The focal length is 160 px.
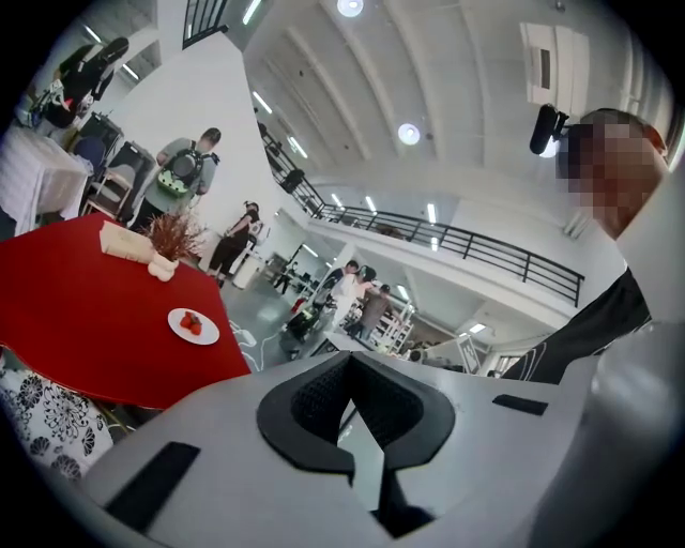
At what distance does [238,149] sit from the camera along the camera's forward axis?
2274mm

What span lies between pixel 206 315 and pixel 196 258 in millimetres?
3182

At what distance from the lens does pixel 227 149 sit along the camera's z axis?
83.95 inches

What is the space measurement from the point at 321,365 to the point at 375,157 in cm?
636.6

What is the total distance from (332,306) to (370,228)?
3.278 meters

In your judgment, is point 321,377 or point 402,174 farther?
point 402,174

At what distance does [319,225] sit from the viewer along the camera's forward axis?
201.40 inches

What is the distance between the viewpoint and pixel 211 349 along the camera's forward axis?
0.327 metres

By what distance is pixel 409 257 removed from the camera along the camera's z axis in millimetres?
3246

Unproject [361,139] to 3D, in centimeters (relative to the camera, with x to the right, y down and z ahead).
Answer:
(47.4, -436.3, 440.5)

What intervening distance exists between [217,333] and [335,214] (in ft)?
18.099

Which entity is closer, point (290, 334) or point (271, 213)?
point (290, 334)

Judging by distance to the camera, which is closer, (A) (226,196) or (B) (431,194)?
(A) (226,196)

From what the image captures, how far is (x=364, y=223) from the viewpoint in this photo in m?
4.742

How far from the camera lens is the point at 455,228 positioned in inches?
123.19

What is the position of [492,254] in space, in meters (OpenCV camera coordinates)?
(2.868, -0.372, 2.540)

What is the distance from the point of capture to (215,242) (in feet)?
8.530
